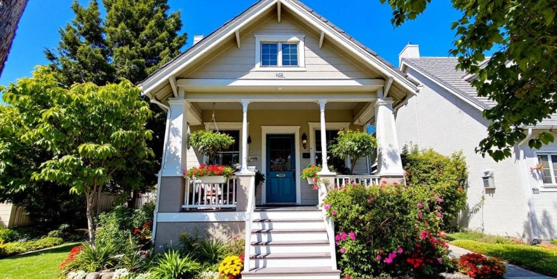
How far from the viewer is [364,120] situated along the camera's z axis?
28.5ft

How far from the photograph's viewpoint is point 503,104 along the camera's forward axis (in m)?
3.57

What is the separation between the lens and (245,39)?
7.21 metres

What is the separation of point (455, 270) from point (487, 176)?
16.9ft

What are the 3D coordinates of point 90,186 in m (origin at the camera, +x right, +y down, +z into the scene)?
(-4.20, 1.05, 5.93)

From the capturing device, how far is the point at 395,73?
21.7 feet

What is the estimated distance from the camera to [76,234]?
34.3 feet

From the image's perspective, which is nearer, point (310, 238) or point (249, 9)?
point (310, 238)

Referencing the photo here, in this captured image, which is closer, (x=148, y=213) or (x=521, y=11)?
(x=521, y=11)

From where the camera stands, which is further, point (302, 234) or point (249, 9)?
point (249, 9)

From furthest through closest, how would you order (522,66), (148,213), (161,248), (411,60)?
(411,60)
(148,213)
(161,248)
(522,66)

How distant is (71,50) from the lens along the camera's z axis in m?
11.9

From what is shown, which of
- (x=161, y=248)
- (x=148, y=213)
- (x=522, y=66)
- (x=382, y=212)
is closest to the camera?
(x=522, y=66)

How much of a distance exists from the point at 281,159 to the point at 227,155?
1.76 m

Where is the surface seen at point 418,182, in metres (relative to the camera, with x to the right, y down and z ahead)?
(4.77, 1.46, 9.09)

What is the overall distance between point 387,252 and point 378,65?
4.36m

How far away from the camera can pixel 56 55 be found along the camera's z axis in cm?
1165

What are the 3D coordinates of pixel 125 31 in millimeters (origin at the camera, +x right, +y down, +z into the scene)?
(-7206, -5100, 12555)

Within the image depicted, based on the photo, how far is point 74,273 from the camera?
16.3ft

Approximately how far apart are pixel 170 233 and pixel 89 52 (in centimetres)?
992

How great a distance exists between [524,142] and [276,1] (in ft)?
27.3

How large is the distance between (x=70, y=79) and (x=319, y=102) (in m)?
11.0

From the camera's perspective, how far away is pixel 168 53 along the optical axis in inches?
507
